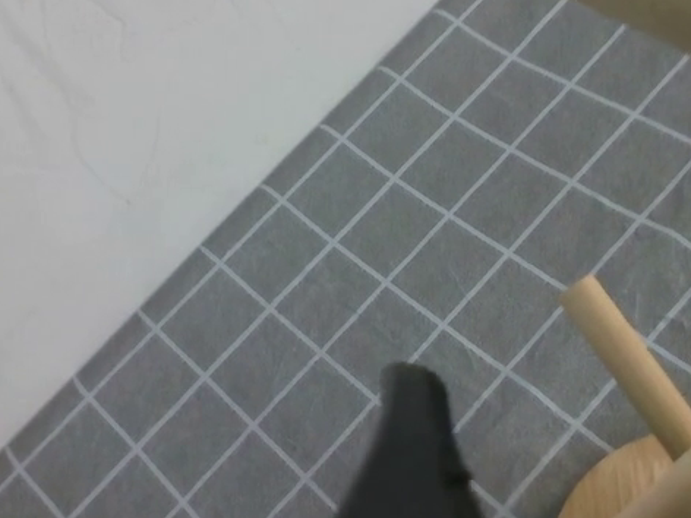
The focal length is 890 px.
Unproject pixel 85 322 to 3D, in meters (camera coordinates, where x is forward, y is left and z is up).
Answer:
(0.493, 0.144, -0.035)

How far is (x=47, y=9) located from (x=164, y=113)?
0.307ft

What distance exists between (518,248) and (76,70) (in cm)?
23.4

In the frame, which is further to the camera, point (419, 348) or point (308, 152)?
point (308, 152)

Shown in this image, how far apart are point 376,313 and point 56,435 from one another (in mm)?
190

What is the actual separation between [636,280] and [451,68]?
182 millimetres

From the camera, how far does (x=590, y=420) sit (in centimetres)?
40.4

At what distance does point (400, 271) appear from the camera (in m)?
0.479

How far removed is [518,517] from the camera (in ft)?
1.289

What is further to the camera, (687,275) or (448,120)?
(448,120)

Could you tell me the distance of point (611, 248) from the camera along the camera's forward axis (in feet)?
1.454

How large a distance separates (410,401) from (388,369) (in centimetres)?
32.6

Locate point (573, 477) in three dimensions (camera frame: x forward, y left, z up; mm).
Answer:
(394, -99, -95)

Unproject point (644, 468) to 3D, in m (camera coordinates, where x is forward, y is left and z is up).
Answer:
(0.377, -0.124, -0.087)

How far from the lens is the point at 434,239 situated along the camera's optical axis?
0.481 metres

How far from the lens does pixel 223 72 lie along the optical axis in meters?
0.478

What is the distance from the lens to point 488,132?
1.659ft

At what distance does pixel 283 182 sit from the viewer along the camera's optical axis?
53.9cm

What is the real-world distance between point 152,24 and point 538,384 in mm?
250

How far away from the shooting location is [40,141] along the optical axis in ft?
1.347
